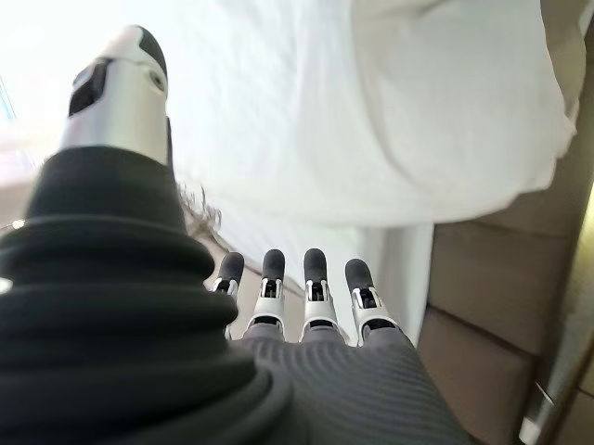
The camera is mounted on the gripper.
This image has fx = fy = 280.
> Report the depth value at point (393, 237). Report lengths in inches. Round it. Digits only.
18
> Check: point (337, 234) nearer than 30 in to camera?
Yes.
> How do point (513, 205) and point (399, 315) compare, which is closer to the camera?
point (513, 205)
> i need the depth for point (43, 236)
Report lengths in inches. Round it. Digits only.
2
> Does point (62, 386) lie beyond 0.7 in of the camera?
Yes.
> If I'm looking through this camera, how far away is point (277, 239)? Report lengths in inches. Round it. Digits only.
23
